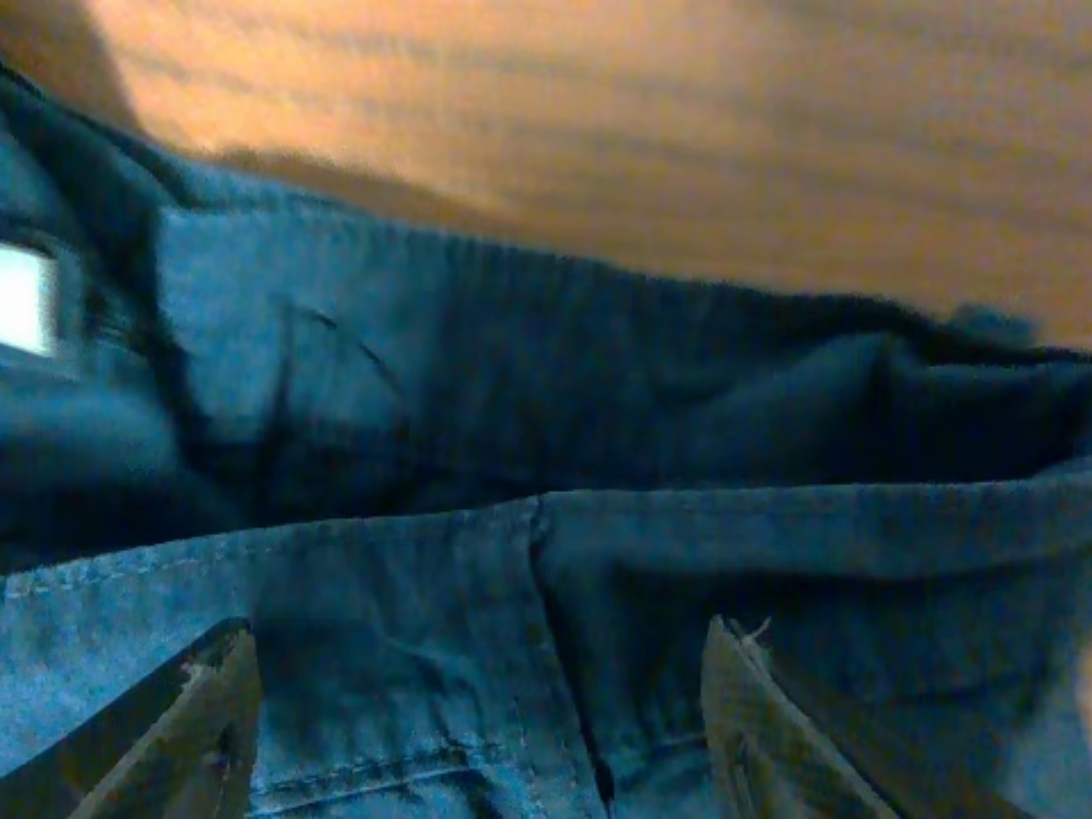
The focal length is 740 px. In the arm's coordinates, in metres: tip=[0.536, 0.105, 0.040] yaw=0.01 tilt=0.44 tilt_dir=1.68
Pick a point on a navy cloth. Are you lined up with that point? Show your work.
Navy cloth: at (469, 456)
Where the gripper would land: (483, 612)
Offset right in the image ~ -0.003 m
Offset up in the image ~ 0.026 m
Image right, in the arm's axes = (cos(yaw), sin(yaw)) = (cos(0.01), sin(0.01)) = (1.000, 0.010)
Image up, in the arm's axes = (-sin(yaw), cos(yaw)) = (-0.010, 1.000)
Move = offset right * image right + offset up * image up = -0.003 * (1.000, 0.010) + 0.026 * (-0.010, 1.000) = (-0.003, 0.026) m
Goal = tip + move = (0.536, 0.105) + (-0.003, 0.026) = (0.533, 0.131) m
Distance to move = sqrt((-0.003)**2 + 0.026**2) = 0.026 m
Lined up (within 0.02 m)? 0.026 >= 0.02, so no
